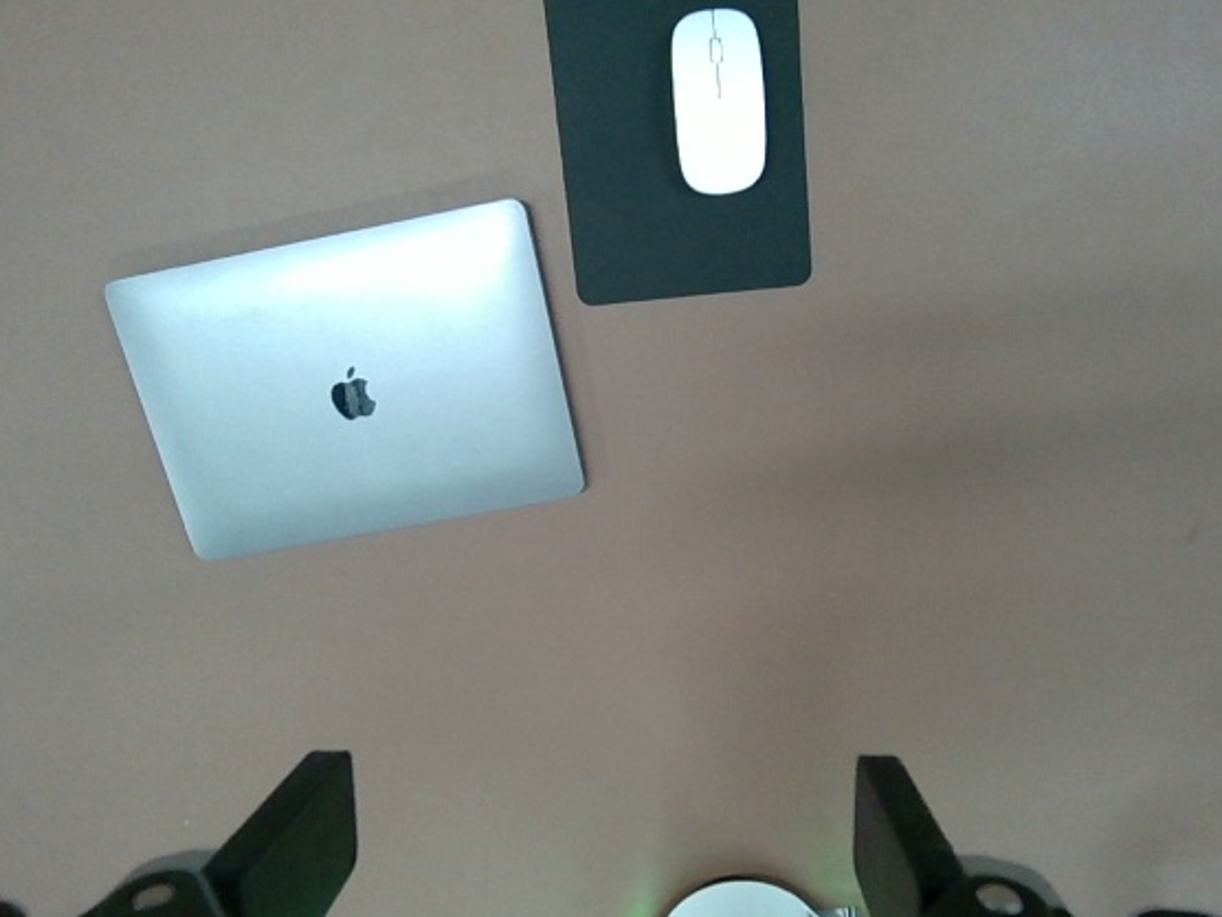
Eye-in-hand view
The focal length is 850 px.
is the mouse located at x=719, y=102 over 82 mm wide Nope.
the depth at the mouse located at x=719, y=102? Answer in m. Depth: 0.545 m.
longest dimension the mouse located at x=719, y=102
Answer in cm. It's about 11.3 cm long.
